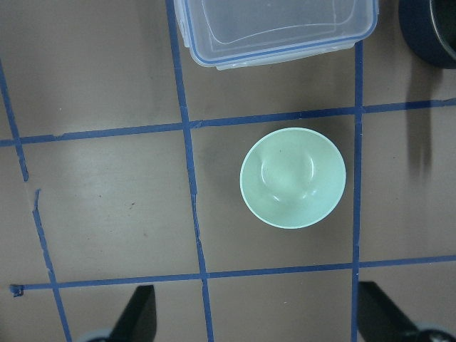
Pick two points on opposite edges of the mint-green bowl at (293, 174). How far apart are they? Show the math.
True span ≈ 13.4 cm
Opposite edges: (240, 178), (345, 178)
Span in the image = 345 − 240 = 105 px
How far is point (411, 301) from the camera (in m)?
0.534
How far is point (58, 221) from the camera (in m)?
0.511
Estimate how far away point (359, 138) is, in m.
0.465
